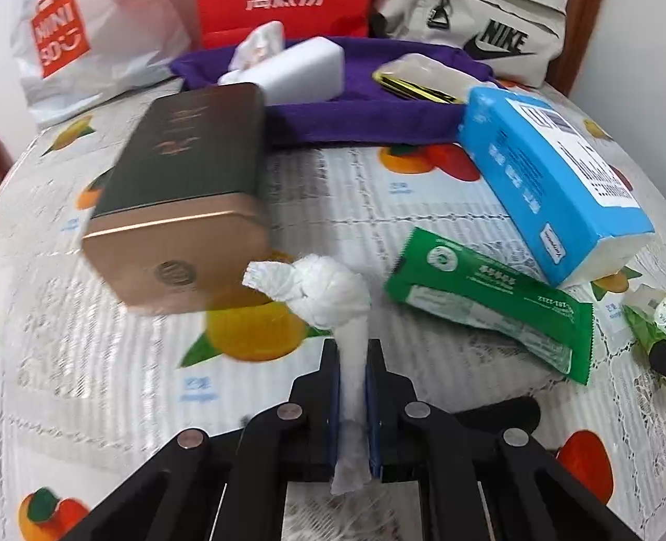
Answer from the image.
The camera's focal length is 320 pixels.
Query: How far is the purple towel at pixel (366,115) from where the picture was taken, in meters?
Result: 0.209
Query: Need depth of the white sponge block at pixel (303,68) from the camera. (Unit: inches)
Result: 7.7
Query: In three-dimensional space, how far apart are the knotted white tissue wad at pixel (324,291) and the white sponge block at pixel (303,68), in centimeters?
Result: 17.0
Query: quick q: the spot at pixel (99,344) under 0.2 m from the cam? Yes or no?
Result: Yes
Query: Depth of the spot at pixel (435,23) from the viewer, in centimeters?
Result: 32.8
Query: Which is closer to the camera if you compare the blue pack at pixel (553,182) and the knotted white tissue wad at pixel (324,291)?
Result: knotted white tissue wad
